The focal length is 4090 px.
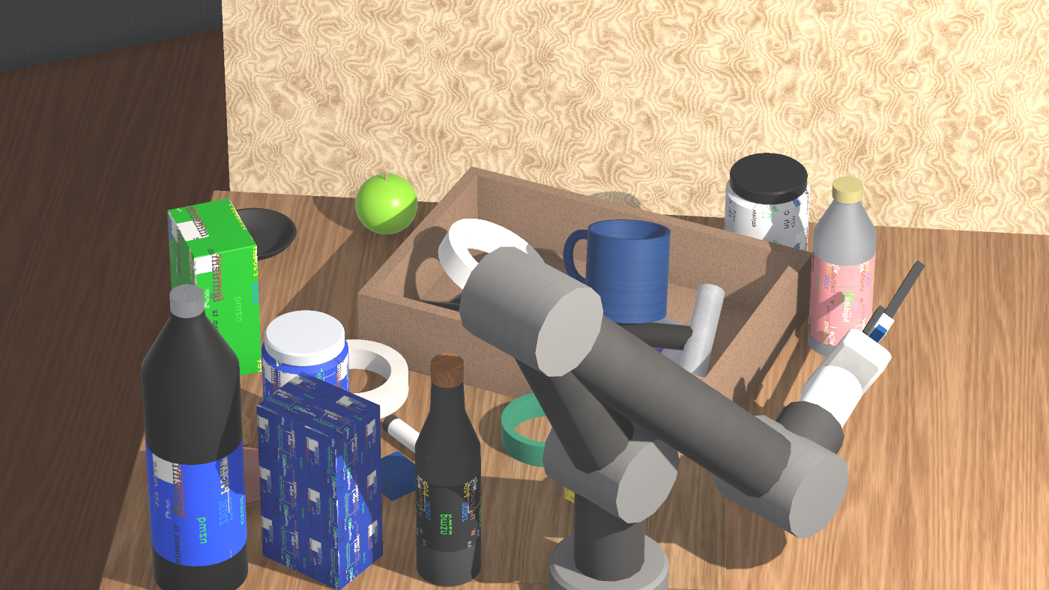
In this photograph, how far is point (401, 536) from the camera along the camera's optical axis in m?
3.83

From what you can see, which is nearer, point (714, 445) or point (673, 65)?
point (714, 445)

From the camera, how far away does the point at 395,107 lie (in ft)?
14.58

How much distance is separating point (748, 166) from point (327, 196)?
472 mm

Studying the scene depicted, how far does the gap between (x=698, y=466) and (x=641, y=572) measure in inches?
8.71

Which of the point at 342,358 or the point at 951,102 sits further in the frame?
the point at 951,102

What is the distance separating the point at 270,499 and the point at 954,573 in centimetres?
63.8

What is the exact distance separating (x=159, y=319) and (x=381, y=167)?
1.34m

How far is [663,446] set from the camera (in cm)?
365.4

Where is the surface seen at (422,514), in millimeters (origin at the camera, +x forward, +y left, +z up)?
(3738, 94, -201)

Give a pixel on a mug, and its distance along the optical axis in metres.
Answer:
[625,267], 3.999 metres

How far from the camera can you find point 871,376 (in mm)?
3816

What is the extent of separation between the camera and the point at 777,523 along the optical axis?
12.231 feet

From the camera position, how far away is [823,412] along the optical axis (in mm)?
3773

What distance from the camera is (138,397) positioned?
5.61 m

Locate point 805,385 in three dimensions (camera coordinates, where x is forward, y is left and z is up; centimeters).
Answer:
(387.1, -26.7, -8.6)

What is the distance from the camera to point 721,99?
14.435ft

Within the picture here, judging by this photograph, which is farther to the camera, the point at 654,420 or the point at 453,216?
the point at 453,216
